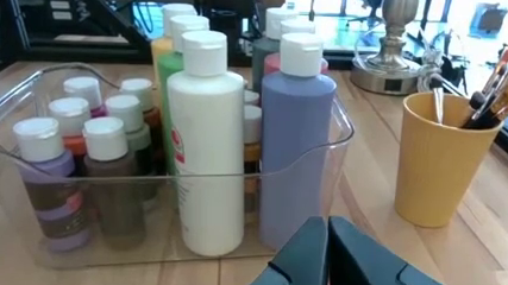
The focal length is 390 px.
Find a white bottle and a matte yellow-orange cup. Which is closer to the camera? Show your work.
White bottle: pixel (206, 89), depth ≈ 22.9 cm
Matte yellow-orange cup: pixel (444, 150), depth ≈ 30.2 cm
Depths: 22.9 < 30.2
Closer: white bottle
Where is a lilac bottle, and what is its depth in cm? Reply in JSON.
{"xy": [298, 90], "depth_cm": 24.2}
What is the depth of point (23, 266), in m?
0.283
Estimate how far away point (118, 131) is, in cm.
26.0
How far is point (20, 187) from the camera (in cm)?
24.1
